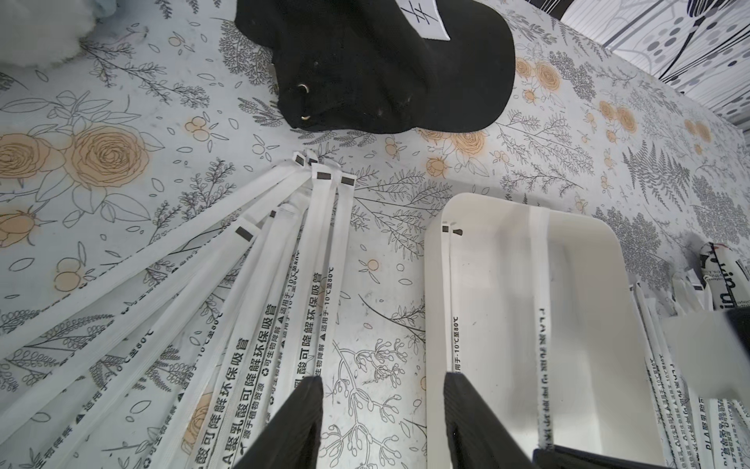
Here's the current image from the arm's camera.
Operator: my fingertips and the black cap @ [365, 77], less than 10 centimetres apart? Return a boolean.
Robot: False
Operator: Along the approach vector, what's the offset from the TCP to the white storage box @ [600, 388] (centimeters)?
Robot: 8.8 centimetres
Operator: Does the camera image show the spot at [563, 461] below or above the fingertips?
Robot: Below
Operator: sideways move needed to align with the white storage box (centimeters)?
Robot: Right: 19.5 centimetres
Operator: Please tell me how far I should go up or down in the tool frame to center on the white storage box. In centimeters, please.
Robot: Down: 12.9 centimetres
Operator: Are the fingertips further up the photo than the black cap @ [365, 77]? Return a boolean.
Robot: False
